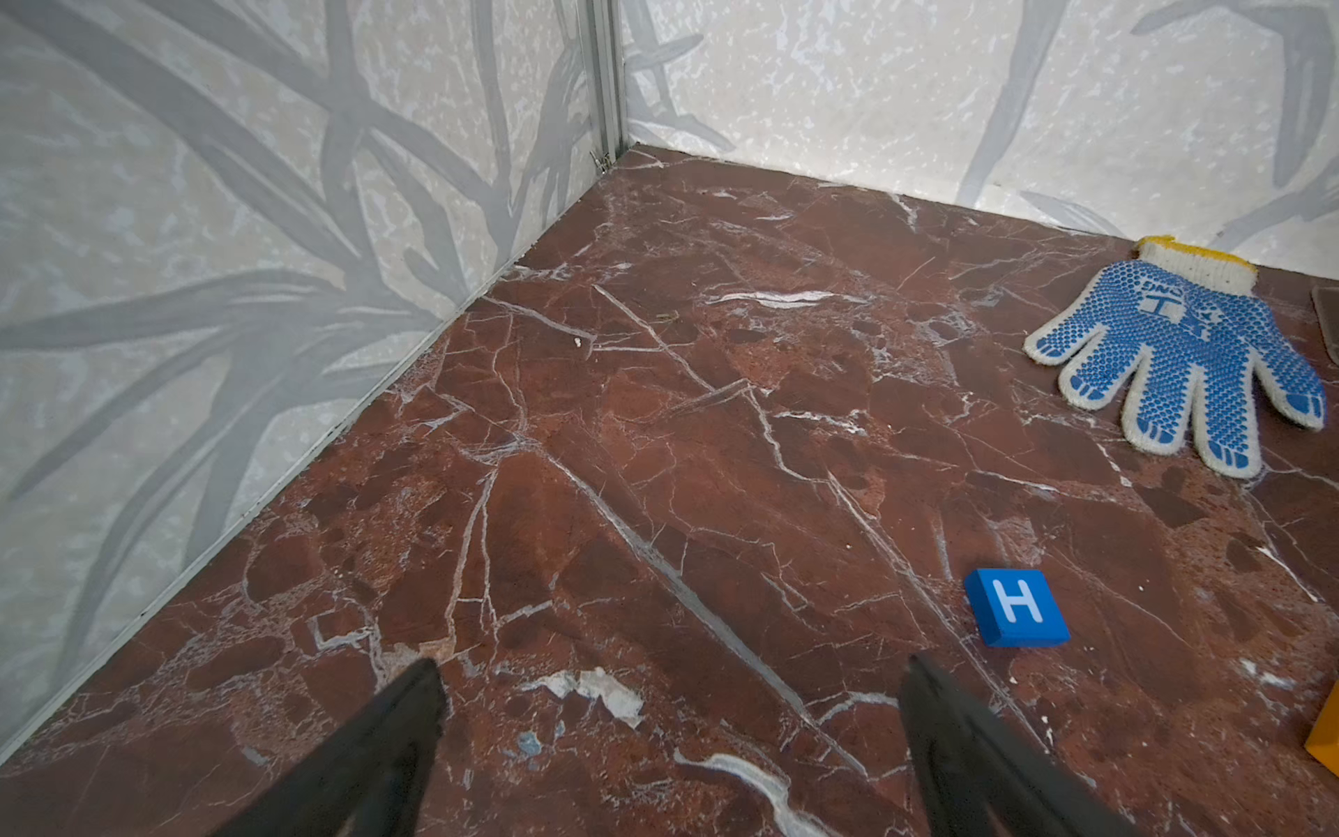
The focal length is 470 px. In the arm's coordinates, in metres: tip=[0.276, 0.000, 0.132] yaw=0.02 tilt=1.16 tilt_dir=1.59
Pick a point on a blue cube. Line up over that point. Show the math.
Blue cube: pixel (1020, 620)
Where the gripper would land: (662, 763)
Error right in the picture ~ 0.160 m
Error up in the picture ~ 0.046 m
Picture right, in the arm's axes = (cos(yaw), sin(yaw)) = (cos(0.02), sin(0.02)) = (1.000, 0.020)
Picture up, in the arm's axes = (-sin(yaw), cos(yaw)) = (-0.020, 1.000)
Move = error right * picture right + error up * picture up = 0.160 * (1.000, 0.020) + 0.046 * (-0.020, 1.000) = (0.159, 0.049) m
Target = tip + move = (0.276, 0.000) + (0.159, 0.049) = (0.435, 0.049) m
Length of the move = sqrt(0.159**2 + 0.049**2) = 0.166 m
Lined up to begin with (within 0.02 m)? 0.166 >= 0.02, so no
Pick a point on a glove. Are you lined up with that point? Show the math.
Glove: pixel (1169, 321)
Where the gripper would land: (662, 763)
Error right in the picture ~ 0.360 m
Error up in the picture ~ 0.234 m
Picture right, in the arm's axes = (cos(yaw), sin(yaw)) = (cos(0.02), sin(0.02)) = (1.000, 0.020)
Picture up, in the arm's axes = (-sin(yaw), cos(yaw)) = (-0.020, 1.000)
Move = error right * picture right + error up * picture up = 0.360 * (1.000, 0.020) + 0.234 * (-0.020, 1.000) = (0.355, 0.241) m
Target = tip + move = (0.276, 0.000) + (0.355, 0.241) = (0.631, 0.241) m
Length of the move = sqrt(0.355**2 + 0.241**2) = 0.429 m
Lined up (within 0.02 m)? 0.429 >= 0.02, so no
